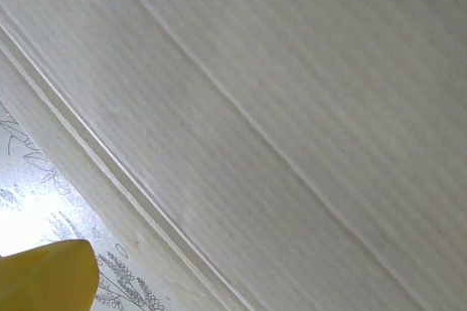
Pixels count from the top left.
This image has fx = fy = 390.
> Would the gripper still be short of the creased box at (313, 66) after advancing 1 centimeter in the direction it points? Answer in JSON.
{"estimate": true}
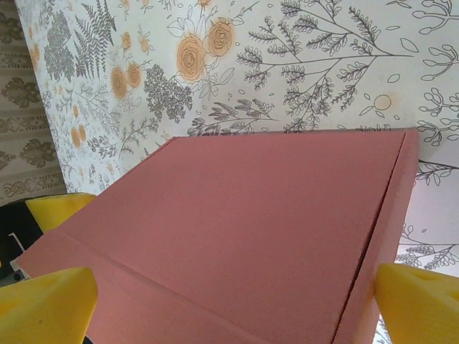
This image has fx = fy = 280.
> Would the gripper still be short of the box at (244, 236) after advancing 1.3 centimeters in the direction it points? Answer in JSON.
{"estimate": true}
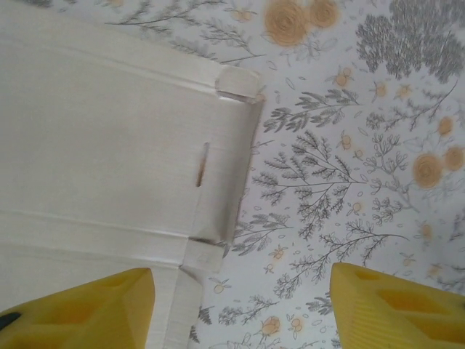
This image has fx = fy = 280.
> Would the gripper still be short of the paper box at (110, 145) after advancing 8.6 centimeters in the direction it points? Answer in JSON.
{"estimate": true}
